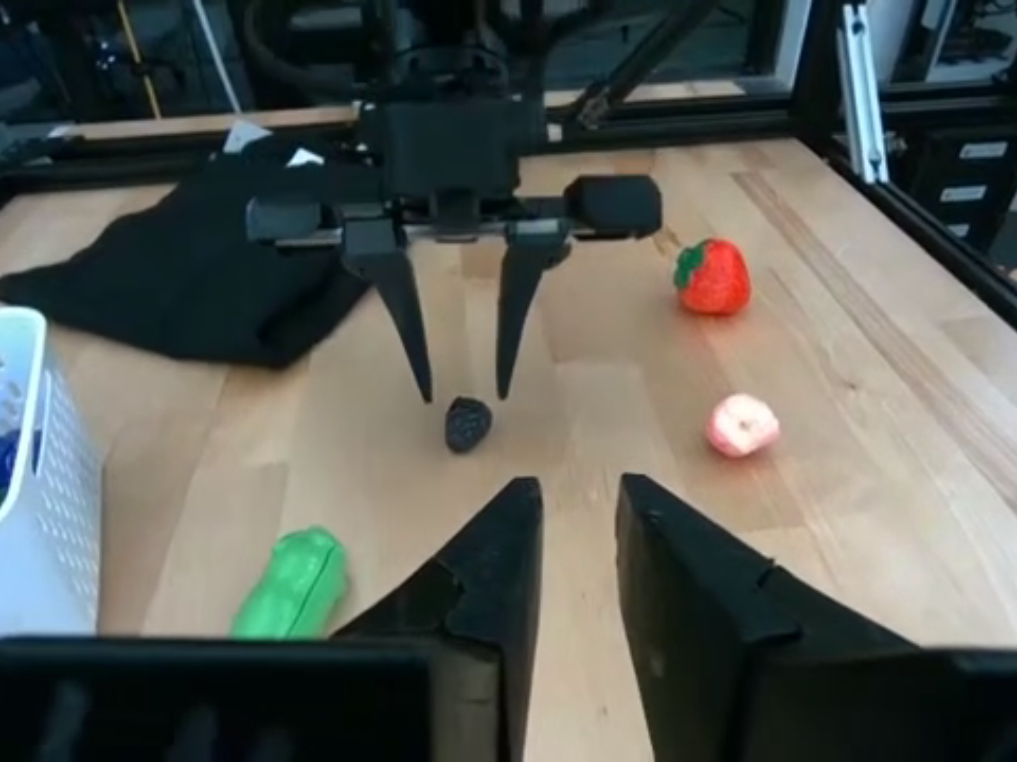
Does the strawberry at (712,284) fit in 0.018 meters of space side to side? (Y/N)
N
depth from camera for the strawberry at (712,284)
Approximately 406 millimeters.
